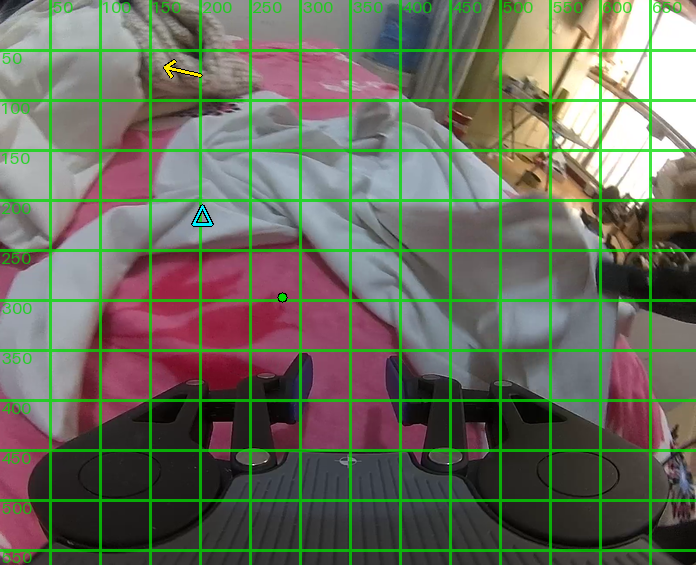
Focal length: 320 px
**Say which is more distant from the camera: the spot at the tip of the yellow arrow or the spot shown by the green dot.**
the spot at the tip of the yellow arrow

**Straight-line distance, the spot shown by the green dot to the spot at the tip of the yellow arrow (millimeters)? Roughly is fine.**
284 mm

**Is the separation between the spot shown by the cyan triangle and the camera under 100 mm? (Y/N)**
N

